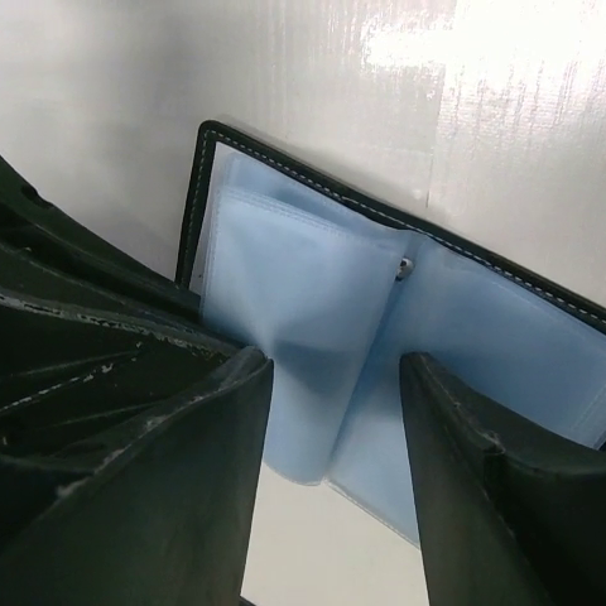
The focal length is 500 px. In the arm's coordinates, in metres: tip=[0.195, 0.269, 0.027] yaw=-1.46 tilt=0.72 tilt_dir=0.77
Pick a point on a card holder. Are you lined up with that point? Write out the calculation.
Card holder: pixel (317, 274)
Going straight down, the gripper lands at: (335, 361)
Offset right in the image ≈ -0.003 m
Offset up in the image ≈ 0.027 m
Image right, in the arm's axes = (cos(yaw), sin(yaw)) = (cos(-1.46), sin(-1.46)) = (0.111, -0.994)
Image up, in the arm's axes = (-sin(yaw), cos(yaw)) = (0.994, 0.111)
Move = offset right * image right + offset up * image up = -0.003 * (0.111, -0.994) + 0.027 * (0.994, 0.111) = (0.027, 0.006) m
New position = tip + move = (0.195, 0.269) + (0.027, 0.006) = (0.222, 0.275) m
Distance to move = sqrt(0.027^2 + 0.006^2) = 0.028 m
Lined up (within 0.02 m)? 0.028 >= 0.02, so no
